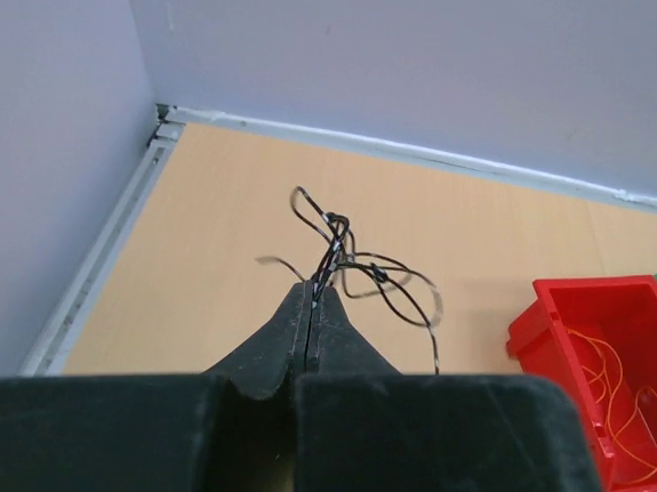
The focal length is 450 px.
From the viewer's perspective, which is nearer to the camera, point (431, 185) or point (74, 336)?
point (74, 336)

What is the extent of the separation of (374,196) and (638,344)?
0.960 ft

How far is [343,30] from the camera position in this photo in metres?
0.462

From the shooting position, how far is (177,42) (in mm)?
500

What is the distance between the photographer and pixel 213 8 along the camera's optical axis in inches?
18.22

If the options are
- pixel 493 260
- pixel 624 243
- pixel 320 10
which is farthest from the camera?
pixel 624 243

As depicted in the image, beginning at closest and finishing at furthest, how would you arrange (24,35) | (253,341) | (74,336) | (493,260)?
(253,341) < (24,35) < (74,336) < (493,260)

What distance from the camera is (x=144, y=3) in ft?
1.536

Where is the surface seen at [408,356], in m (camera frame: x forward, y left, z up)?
(0.404, -0.072, -0.100)

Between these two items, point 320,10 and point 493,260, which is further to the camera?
point 493,260

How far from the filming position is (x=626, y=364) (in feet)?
1.345

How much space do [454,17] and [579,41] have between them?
0.127 meters

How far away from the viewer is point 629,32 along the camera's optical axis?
0.421 m

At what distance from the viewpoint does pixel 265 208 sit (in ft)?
1.582

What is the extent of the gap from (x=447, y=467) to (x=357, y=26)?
49.1cm

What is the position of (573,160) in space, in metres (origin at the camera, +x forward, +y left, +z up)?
(0.552, -0.306, 0.107)

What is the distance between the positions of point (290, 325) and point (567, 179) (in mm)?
573

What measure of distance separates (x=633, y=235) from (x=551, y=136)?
0.155 metres

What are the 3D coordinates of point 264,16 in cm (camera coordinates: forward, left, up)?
(46.3, 6.7, 23.9)

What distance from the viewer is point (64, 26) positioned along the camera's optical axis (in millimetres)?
374

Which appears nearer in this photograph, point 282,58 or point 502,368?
point 502,368

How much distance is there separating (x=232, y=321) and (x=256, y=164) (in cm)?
19.7

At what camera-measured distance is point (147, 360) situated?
37.5 centimetres
